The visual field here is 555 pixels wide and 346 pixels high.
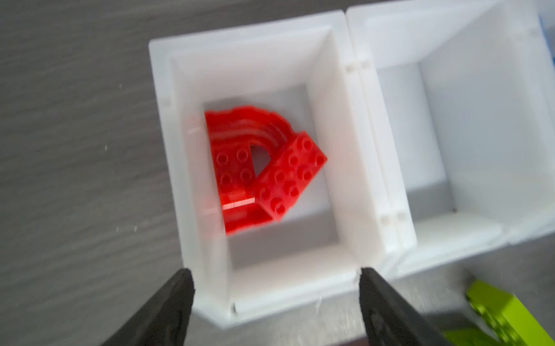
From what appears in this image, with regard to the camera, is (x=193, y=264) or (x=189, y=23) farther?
(x=189, y=23)

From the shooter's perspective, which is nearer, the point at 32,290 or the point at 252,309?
the point at 252,309

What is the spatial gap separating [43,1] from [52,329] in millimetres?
270

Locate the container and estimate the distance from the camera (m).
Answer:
[244,30], 0.122 m

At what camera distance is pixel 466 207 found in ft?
0.661

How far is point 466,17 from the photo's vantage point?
0.495 feet

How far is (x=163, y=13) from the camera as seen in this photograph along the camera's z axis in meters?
0.195

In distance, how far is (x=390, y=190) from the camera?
12.7 centimetres

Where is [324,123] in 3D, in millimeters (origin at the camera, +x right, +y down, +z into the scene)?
(39, -38, 175)

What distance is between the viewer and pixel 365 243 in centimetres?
14.9

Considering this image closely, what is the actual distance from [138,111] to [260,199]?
5.48 inches

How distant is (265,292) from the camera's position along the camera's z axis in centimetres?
15.4

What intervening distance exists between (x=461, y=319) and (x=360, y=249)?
0.487 feet

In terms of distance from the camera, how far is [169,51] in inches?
4.65

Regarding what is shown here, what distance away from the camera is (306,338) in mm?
200

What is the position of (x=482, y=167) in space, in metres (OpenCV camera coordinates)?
(0.169, -0.005, 0.179)

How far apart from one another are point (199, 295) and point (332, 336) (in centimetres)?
14.6
